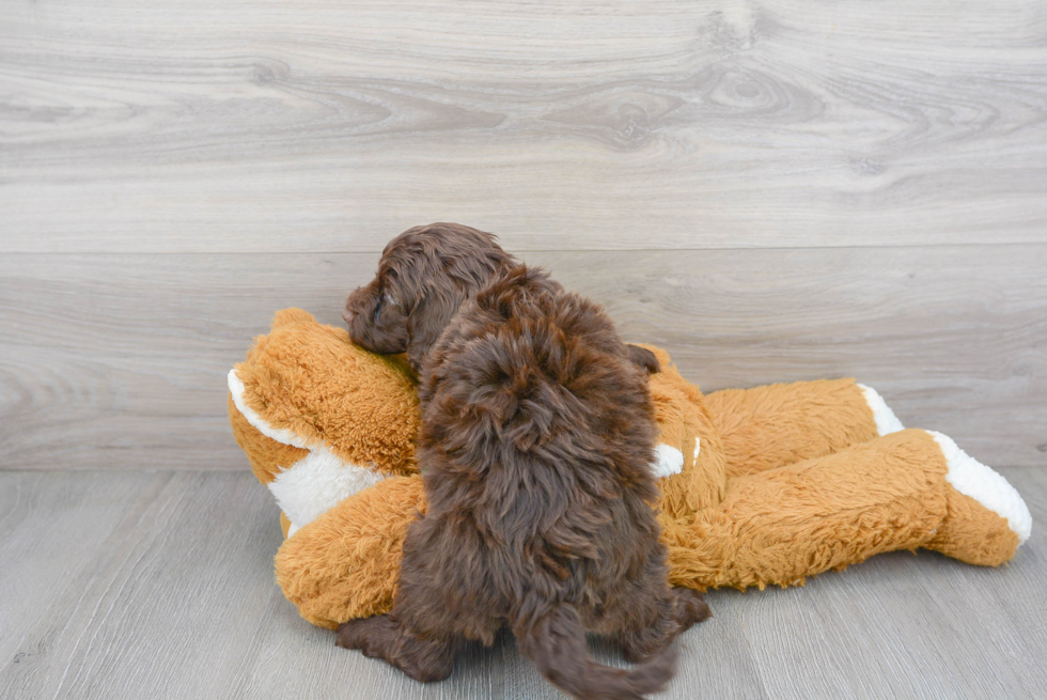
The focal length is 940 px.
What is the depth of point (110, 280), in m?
0.907
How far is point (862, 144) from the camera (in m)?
0.873
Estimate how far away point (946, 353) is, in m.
0.936
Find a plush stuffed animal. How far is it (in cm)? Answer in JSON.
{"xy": [709, 476], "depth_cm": 77.2}
